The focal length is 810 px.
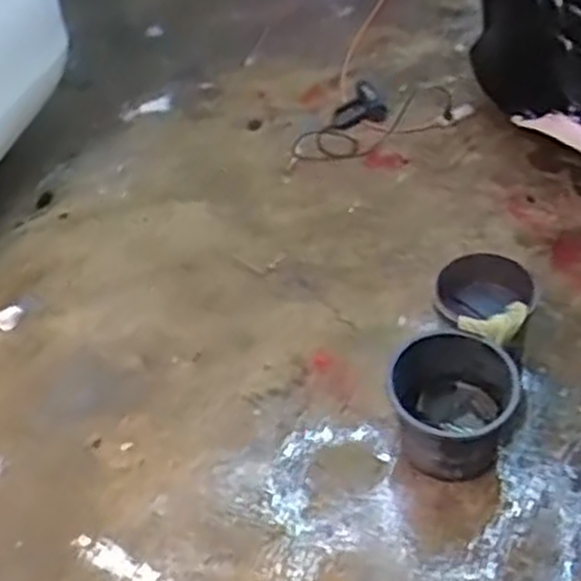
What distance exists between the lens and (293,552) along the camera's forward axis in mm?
1720

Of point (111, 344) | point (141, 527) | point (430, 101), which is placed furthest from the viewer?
point (430, 101)

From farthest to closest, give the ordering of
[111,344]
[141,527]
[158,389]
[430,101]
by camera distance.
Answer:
[430,101] > [111,344] > [158,389] > [141,527]

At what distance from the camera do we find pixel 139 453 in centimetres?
192.0

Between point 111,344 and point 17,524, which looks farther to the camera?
point 111,344

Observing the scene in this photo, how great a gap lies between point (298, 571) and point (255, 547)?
0.106 m

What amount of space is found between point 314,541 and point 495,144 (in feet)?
4.450

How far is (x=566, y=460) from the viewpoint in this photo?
5.714 ft

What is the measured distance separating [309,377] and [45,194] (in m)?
1.137

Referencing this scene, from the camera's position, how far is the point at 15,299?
95.03 inches

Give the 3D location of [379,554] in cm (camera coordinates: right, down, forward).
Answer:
(18.5, 54.5, 170.1)

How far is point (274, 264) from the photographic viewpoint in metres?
2.273

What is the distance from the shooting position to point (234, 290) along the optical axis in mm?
2232

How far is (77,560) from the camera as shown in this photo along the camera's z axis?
1756 mm

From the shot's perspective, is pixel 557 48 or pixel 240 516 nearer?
pixel 240 516

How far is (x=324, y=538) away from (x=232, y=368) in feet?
1.685

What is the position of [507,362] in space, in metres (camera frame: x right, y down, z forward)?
(0.456, 0.152, 1.714)

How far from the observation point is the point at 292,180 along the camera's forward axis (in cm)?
259.1

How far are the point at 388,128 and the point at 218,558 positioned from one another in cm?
145.4

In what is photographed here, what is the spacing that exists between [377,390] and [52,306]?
1030 millimetres

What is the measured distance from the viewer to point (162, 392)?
200.0cm

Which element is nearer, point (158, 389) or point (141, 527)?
point (141, 527)

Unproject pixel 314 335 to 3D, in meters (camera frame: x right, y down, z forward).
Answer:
(0.062, 0.115, 2.090)
